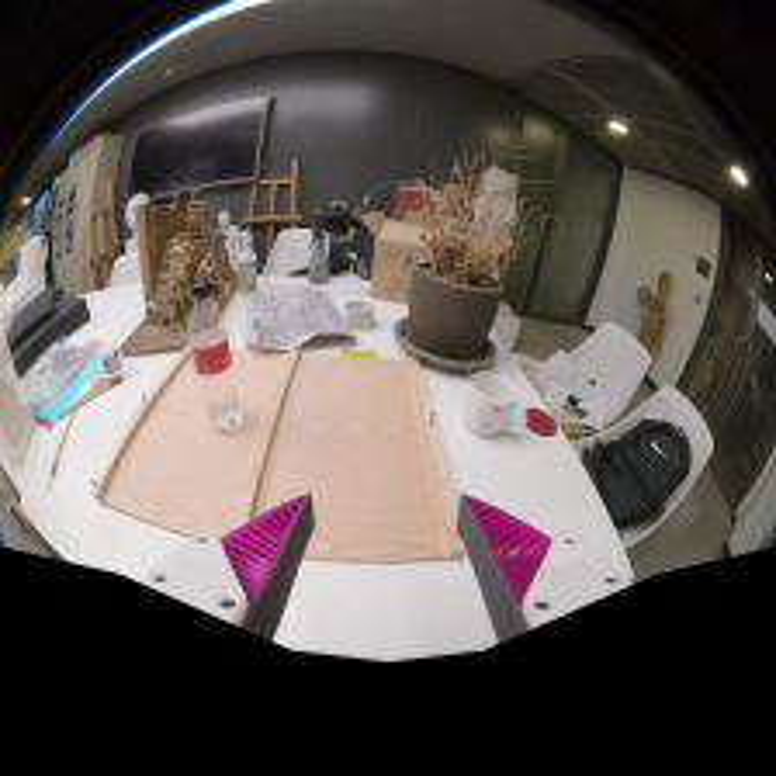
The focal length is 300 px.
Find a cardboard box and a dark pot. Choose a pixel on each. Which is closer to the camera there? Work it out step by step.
Cardboard box: pixel (400, 244), depth: about 88.0 cm
Dark pot: pixel (445, 320), depth: about 63.6 cm
Comparison: 63.6 < 88.0
Closer: dark pot
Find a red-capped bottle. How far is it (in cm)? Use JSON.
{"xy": [209, 341], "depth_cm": 34.7}
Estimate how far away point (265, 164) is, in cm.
181.3
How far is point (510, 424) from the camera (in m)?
0.562
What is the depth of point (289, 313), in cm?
81.7
